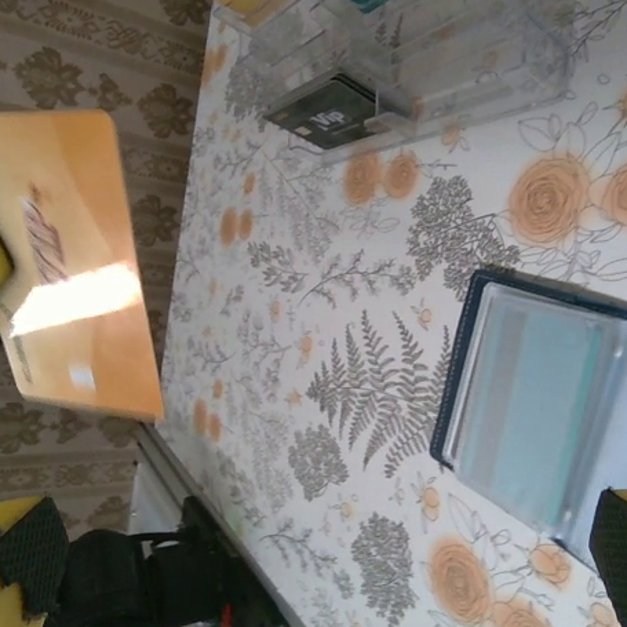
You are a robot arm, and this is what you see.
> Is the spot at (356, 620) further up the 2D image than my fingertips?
no
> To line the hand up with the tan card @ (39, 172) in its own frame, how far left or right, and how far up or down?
left: 2.9 inches and up: 1.8 inches
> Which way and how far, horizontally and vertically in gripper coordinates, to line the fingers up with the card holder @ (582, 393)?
right: 4.1 inches and down: 1.9 inches
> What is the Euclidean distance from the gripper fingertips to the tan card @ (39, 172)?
4.3 inches
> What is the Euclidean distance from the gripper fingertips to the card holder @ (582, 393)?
6.4 inches
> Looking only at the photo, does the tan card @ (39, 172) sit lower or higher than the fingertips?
higher
